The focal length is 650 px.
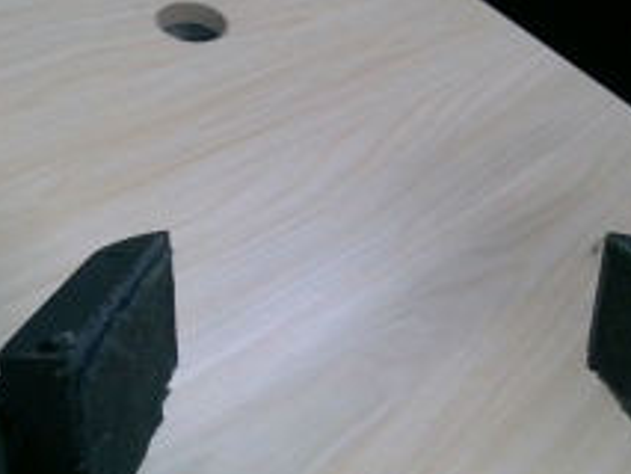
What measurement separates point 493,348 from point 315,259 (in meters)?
0.104

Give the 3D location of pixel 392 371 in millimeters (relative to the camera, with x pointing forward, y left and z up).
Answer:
(312, -38, -65)

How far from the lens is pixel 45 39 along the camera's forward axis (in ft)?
1.358

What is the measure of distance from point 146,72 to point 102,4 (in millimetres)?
79

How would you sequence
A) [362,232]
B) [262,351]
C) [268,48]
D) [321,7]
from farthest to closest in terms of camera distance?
[321,7], [268,48], [362,232], [262,351]

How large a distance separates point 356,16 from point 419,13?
0.059 m

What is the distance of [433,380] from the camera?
314 mm

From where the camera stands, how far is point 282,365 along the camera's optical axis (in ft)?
0.990

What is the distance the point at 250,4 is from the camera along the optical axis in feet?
1.596

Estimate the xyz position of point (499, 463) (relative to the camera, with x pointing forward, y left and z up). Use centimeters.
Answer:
(29.3, -8.4, -10.4)

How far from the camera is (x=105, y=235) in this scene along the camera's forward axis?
329 mm

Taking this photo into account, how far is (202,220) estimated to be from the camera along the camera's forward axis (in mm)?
347

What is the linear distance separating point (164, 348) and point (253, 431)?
0.199 meters

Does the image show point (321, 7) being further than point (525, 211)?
Yes

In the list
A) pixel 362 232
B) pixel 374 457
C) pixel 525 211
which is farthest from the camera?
pixel 525 211

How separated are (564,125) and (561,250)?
0.126 metres

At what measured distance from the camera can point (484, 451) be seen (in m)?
0.295

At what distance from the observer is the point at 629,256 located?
91mm

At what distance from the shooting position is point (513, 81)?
1.619 ft

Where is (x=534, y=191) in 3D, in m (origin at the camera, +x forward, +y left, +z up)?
(0.417, -0.143, 0.030)

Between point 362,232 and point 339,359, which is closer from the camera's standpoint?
point 339,359

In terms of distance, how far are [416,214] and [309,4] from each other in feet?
0.716

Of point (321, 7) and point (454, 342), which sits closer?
point (454, 342)
